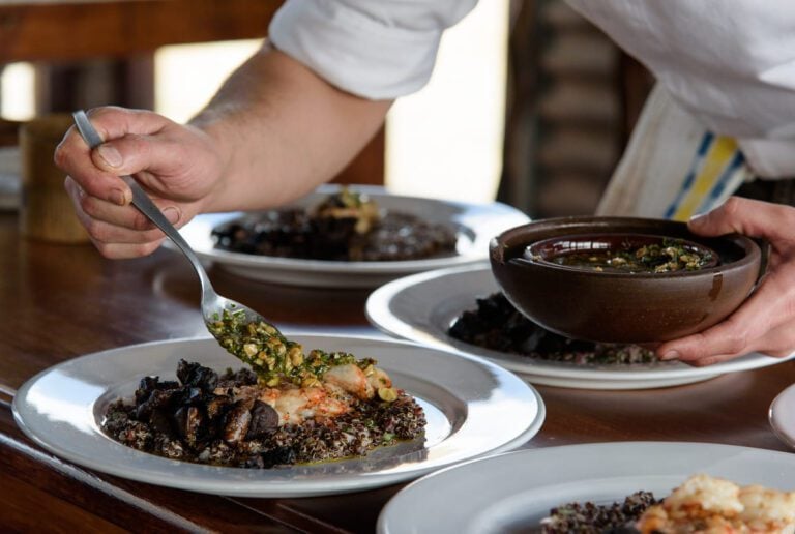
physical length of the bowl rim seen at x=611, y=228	0.171 m
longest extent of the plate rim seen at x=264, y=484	0.263 m
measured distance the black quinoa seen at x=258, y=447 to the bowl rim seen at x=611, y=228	0.321 m
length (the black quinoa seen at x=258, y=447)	0.175 m
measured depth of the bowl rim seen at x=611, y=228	1.239 m
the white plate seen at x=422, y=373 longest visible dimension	0.299 m
